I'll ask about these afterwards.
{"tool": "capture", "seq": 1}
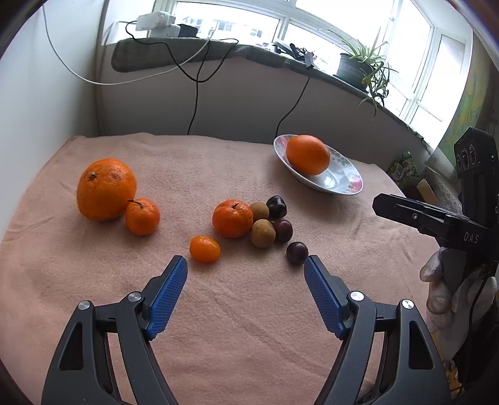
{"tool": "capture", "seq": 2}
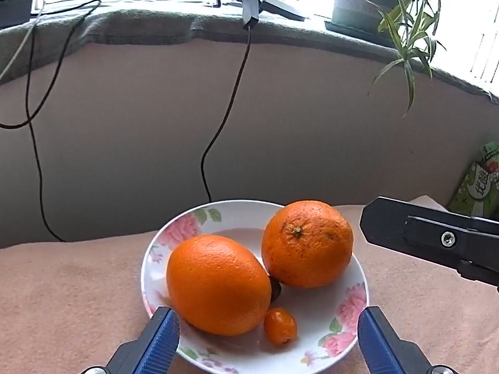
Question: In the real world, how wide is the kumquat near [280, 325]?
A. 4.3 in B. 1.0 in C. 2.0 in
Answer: B

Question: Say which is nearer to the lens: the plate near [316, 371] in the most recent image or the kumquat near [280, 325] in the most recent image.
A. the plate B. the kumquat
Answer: A

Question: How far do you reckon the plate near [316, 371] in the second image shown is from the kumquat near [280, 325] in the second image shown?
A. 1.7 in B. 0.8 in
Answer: A

